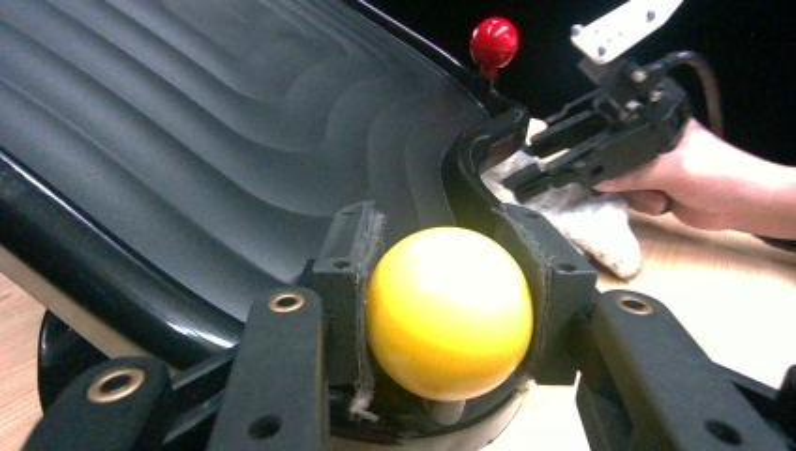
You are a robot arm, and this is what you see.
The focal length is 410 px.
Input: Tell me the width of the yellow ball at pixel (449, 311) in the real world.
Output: Something like 3.3 centimeters.
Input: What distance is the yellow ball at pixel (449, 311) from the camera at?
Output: About 7.6 centimeters from the camera.
